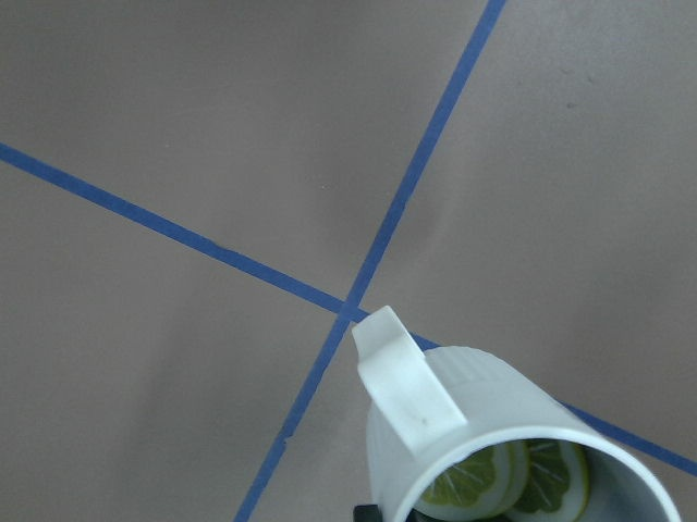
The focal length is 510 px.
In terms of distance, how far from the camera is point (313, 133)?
326 millimetres

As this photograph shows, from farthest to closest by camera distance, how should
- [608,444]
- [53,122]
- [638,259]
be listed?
1. [638,259]
2. [53,122]
3. [608,444]

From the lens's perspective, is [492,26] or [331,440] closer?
[492,26]

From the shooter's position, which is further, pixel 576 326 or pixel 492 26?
pixel 576 326

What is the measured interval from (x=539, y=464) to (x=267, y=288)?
0.667ft

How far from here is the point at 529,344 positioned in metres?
0.361

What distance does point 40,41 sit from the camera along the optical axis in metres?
0.304

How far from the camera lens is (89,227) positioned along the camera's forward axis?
32.5cm

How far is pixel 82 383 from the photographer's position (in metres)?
0.342

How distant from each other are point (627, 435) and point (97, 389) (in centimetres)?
38.5

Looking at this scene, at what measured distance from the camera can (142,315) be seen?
13.27 inches

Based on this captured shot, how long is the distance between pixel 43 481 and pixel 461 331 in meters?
0.311

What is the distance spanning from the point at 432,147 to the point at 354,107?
57 mm

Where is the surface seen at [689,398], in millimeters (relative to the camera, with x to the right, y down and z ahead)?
(256, 101, 378)

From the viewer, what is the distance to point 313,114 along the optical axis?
0.324 meters

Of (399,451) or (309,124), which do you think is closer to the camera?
(399,451)

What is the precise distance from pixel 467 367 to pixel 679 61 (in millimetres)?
281

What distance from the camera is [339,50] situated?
31.8 centimetres

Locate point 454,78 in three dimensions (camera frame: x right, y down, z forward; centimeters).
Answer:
(6.8, -11.9, 32.6)

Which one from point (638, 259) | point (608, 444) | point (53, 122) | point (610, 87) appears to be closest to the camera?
point (608, 444)

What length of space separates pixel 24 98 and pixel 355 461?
0.324 m

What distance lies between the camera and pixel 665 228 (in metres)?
0.354

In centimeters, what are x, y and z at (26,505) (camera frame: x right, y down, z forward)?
(-22.7, 17.0, 35.4)
